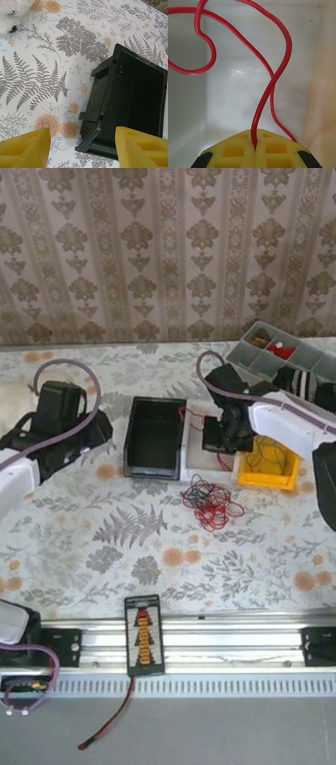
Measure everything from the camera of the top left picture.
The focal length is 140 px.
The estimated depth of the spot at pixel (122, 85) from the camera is 304 mm.
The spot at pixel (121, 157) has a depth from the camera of 82 mm.
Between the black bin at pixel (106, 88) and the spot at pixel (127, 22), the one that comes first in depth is the black bin at pixel (106, 88).
